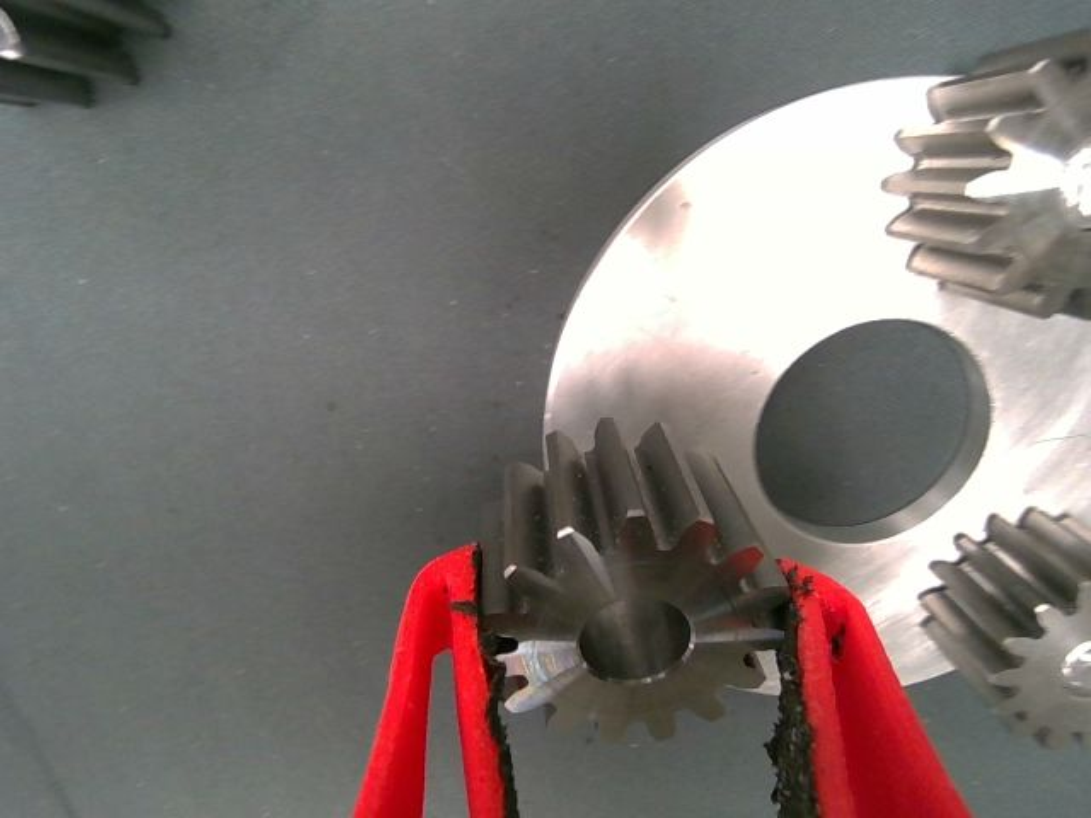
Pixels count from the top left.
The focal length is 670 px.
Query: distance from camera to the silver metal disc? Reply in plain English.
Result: The depth of the silver metal disc is 12.9 cm.
